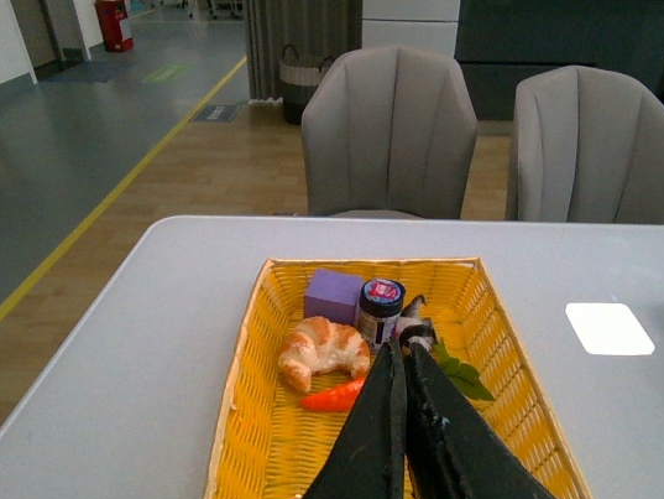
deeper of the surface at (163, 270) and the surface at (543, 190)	the surface at (543, 190)
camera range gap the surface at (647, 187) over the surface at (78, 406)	536mm
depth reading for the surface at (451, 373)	493mm
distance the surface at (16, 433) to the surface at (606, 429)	588mm
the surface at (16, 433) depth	497mm
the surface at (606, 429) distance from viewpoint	479mm
